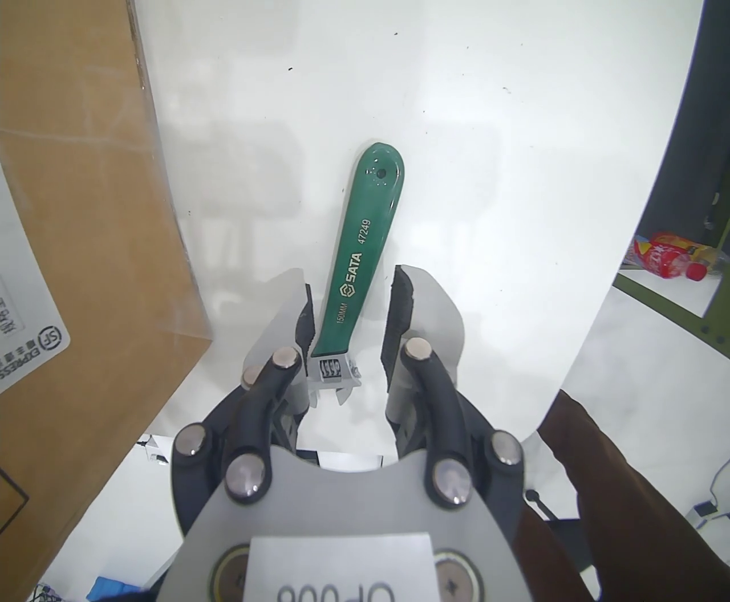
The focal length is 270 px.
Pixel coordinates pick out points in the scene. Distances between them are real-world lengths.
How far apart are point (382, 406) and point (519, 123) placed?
6.83 inches

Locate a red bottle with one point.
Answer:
[668, 253]

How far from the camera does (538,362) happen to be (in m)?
0.164

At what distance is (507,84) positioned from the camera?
0.341 ft

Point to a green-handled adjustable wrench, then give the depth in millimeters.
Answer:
[365,239], 127 millimeters

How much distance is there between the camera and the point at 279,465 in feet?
0.191

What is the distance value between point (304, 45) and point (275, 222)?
7.2 centimetres

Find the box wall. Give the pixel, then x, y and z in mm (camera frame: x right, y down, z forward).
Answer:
[73,229], at (-92, -18, 83)

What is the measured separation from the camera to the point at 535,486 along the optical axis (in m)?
1.234

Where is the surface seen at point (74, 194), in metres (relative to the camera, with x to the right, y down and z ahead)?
(-0.092, -0.030, 0.083)

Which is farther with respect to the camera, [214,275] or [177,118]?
[214,275]

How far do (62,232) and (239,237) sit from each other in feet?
0.219

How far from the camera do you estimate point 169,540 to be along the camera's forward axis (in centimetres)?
142.4

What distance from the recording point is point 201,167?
0.123m

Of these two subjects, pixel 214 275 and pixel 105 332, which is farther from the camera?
pixel 214 275

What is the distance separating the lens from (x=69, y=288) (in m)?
0.082

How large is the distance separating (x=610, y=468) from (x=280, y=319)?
746mm

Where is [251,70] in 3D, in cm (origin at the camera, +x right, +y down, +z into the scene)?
(-4.3, -8.6, 10.6)

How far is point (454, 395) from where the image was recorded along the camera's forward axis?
0.240ft
